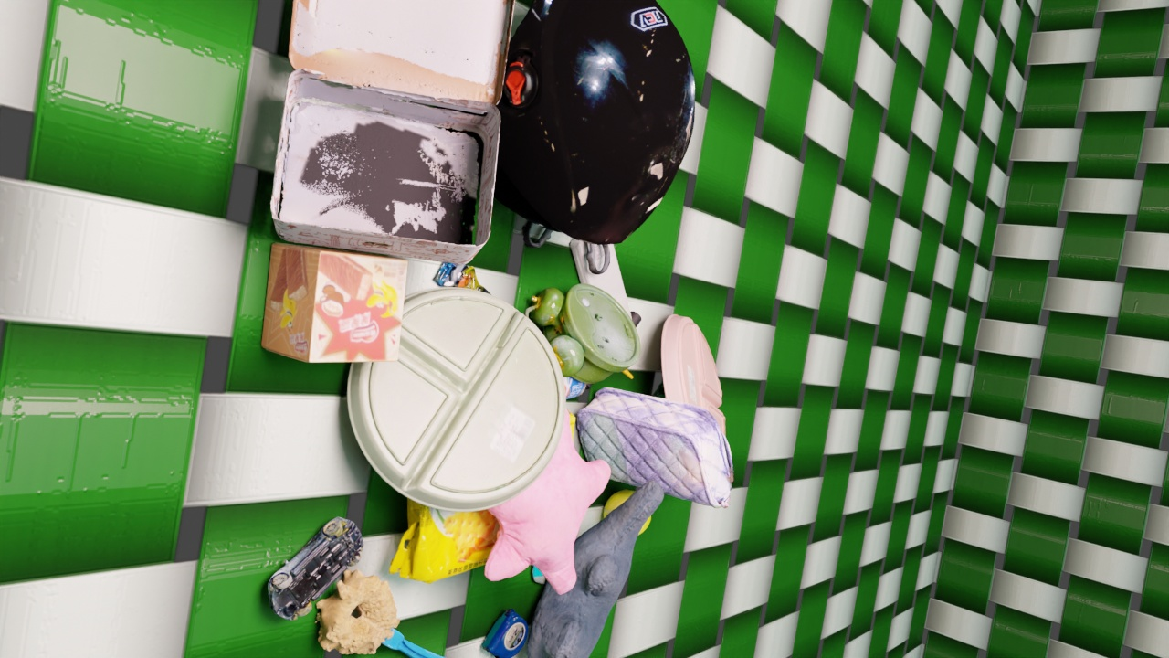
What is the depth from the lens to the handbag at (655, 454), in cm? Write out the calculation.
Edge pixels: (577, 423), (733, 464)
Actual size across the line of sight: about 20.5 cm
Size in pixels = sqrt((733 - 577)^2 + (464 - 423)^2) = 161 px
Focal length: about 840 px
Depth = focal length * actual size / size in pixels = 840 * 20.5 / 161 = 107.0 cm
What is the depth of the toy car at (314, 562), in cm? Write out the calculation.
Edge pixels: (357, 526), (272, 611)
Actual size across the line of sight: about 11.3 cm
Size in pixels = sqrt((357 - 272)^2 + (611 - 526)^2) = 120 px
Depth = focal length * actual size / size in pixels = 840 * 11.3 / 120 = 79.1 cm
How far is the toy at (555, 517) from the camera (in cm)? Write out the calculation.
Edge pixels: (564, 419), (512, 577)
Actual size across the line of sight: about 17.8 cm
Size in pixels = sqrt((564 - 512)^2 + (577 - 419)^2) = 166 px
Depth = focal length * actual size / size in pixels = 840 * 17.8 / 166 = 90.1 cm
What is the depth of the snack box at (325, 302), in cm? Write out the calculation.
Edge pixels: (264, 302), (404, 302)
Actual size across the line of sight: about 12.3 cm
Size in pixels = 404 - 264 = 140 px
Depth = focal length * actual size / size in pixels = 840 * 12.3 / 140 = 73.8 cm
